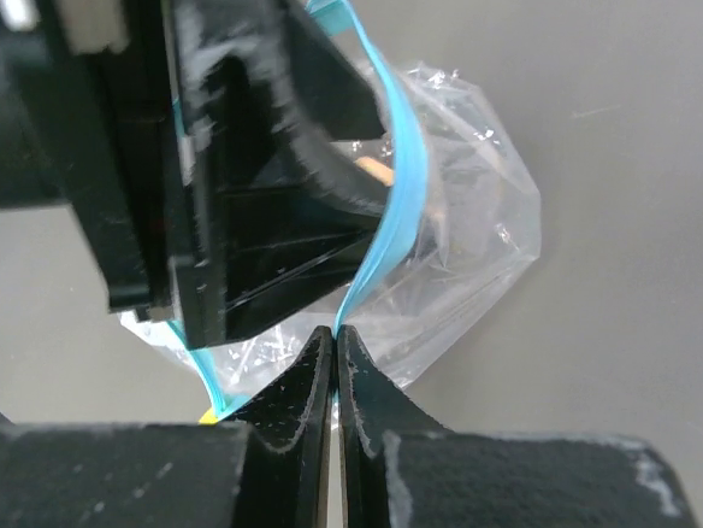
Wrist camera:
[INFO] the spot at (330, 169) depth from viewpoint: 9cm
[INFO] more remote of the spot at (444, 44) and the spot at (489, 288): the spot at (444, 44)
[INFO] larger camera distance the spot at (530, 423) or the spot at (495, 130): the spot at (495, 130)
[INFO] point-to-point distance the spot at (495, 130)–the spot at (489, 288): 8cm
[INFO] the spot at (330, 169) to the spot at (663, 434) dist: 19cm
